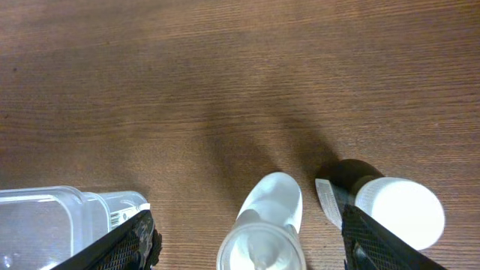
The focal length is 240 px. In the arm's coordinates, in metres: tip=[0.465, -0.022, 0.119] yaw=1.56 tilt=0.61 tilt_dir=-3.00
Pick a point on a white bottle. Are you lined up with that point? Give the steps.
White bottle: at (266, 220)
Where the gripper would land if it went straight down: (237, 223)
Gap right in the image ~ 0.011 m
Gap up in the image ~ 0.002 m
Image right, in the arm's axes = (cos(yaw), sin(yaw)) = (cos(1.56), sin(1.56)) = (0.011, 1.000)
Image up, in the arm's axes = (-sin(yaw), cos(yaw)) = (-1.000, 0.011)
Move = gap right * image right + gap up * image up = 0.011 * (0.011, 1.000) + 0.002 * (-1.000, 0.011) = (-0.002, 0.011) m
Goal = tip + move = (0.465, -0.022) + (-0.002, 0.011) = (0.463, -0.011) m
Length of the move = sqrt((-0.002)**2 + 0.011**2) = 0.011 m
Lined up (within 0.02 m)? 0.011 < 0.02, so yes
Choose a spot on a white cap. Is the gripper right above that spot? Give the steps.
White cap: at (394, 210)
Where the gripper would land if it went straight down: (237, 223)
Gap right in the image ~ 0.066 m
Gap up in the image ~ 0.004 m
Image right, in the arm's axes = (cos(yaw), sin(yaw)) = (cos(1.56), sin(1.56)) = (0.011, 1.000)
Image up, in the arm's axes = (-sin(yaw), cos(yaw)) = (-1.000, 0.011)
Move = gap right * image right + gap up * image up = 0.066 * (0.011, 1.000) + 0.004 * (-1.000, 0.011) = (-0.003, 0.066) m
Goal = tip + move = (0.465, -0.022) + (-0.003, 0.066) = (0.462, 0.044) m
Length of the move = sqrt((-0.003)**2 + 0.066**2) = 0.066 m
Lined up (within 0.02 m)? 0.066 >= 0.02, so no
